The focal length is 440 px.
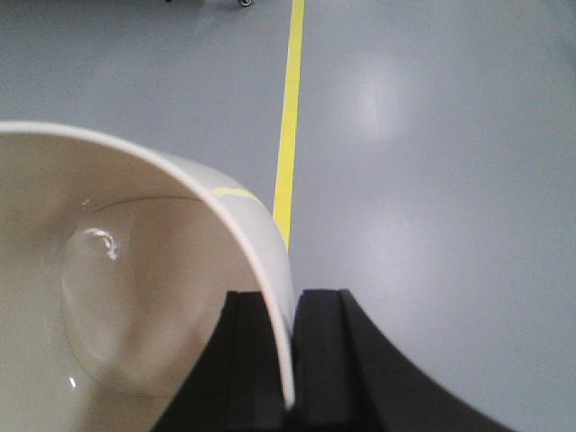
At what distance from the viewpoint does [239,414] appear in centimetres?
7.8

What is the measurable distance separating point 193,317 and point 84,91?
179.1 cm

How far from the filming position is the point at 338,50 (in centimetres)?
193.5

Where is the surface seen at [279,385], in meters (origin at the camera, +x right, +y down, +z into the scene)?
(-0.002, 0.036, 0.088)

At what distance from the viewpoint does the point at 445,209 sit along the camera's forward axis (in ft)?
4.600

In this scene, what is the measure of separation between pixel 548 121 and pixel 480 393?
107.7 cm

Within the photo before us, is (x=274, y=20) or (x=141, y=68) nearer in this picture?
(x=141, y=68)

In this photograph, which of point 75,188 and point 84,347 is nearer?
point 75,188

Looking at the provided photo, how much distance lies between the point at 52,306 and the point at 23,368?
0.085ft

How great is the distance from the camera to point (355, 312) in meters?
0.106

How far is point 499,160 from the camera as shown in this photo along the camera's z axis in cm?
152.7

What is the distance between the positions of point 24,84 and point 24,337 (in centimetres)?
192.6

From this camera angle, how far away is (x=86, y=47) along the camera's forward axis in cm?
189.9

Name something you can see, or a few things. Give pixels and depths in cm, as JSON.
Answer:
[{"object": "white bin", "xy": [127, 298], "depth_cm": 19.8}]

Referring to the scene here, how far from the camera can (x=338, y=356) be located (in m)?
0.094

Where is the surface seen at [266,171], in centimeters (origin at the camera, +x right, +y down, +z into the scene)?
(-6.9, -10.0, 148.2)

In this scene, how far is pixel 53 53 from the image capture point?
73.98 inches
